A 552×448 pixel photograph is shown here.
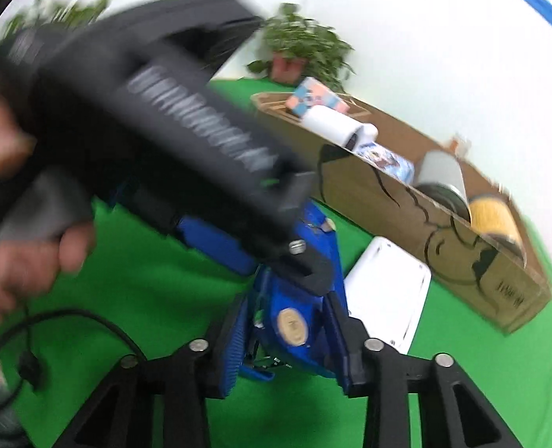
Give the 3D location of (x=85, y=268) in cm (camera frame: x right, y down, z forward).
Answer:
(-15.4, 3.3, 14.9)

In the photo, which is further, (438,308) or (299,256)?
(438,308)

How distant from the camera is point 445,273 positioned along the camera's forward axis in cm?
20.6

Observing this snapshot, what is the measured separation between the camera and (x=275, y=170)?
0.212 feet

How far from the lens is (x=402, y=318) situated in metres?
0.15

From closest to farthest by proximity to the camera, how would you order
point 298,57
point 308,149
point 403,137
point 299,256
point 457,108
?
1. point 299,256
2. point 308,149
3. point 403,137
4. point 457,108
5. point 298,57

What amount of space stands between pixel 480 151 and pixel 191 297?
1124mm

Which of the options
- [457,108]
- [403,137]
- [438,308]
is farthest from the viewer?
[457,108]

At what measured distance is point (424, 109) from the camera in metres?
0.81

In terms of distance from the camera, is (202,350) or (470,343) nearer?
(202,350)

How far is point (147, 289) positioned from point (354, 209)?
0.686 ft

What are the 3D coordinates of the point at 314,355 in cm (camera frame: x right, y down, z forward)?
(1.7, 5.9, 9.6)

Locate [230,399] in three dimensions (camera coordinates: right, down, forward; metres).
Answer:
(-0.028, 0.101, 0.112)

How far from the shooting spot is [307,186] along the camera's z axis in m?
0.07

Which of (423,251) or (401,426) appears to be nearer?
(401,426)

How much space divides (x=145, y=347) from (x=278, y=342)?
0.305ft

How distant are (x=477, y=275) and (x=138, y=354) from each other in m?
0.30

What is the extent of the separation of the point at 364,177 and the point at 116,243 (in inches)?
9.26

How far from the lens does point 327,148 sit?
234mm

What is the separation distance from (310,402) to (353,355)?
0.08 metres

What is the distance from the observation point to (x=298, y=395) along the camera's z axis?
0.396 feet

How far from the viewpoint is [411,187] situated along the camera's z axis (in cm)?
19.9

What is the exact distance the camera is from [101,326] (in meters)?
0.12
